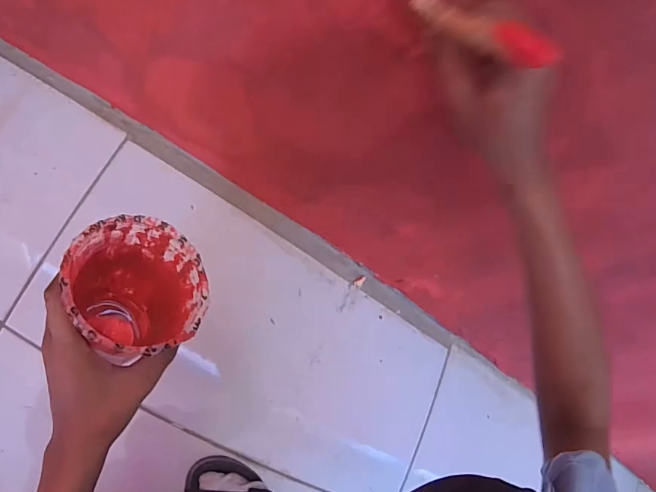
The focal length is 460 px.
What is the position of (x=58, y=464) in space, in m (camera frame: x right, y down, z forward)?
(-0.178, 0.156, 0.253)

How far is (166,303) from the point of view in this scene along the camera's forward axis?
315 mm

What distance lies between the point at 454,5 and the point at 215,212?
0.413m

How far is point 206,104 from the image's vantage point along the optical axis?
0.493 m

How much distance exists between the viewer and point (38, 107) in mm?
480

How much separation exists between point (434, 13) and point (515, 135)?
0.092 metres

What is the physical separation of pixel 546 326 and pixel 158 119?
49.4 centimetres

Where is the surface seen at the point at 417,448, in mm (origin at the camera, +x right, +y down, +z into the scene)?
(154, 312, 672)

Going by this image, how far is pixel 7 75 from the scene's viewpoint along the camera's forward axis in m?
0.463

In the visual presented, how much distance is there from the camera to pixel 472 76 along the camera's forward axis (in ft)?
0.872

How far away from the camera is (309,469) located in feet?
1.859

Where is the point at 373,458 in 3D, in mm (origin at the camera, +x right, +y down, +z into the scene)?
(79, 306, 623)

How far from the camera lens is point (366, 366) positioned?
654 mm

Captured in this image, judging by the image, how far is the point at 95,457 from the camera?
0.261 meters

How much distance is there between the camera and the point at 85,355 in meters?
0.260
